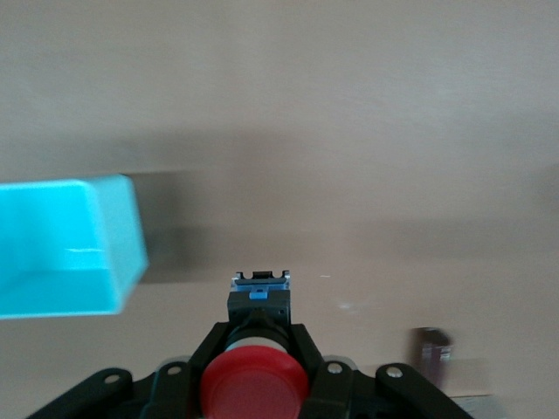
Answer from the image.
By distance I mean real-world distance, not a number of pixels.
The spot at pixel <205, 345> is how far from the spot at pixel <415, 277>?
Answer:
about 10 in
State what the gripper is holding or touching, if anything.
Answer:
The gripper does not appear to be holding anything.
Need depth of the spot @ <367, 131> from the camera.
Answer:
about 11 in
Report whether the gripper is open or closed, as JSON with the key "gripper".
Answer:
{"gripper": "closed"}
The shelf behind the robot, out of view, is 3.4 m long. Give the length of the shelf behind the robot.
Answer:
The shelf behind the robot is 3.4 m long.
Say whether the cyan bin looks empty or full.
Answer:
The cyan bin looks empty.
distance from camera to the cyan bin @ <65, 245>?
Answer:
about 13 in
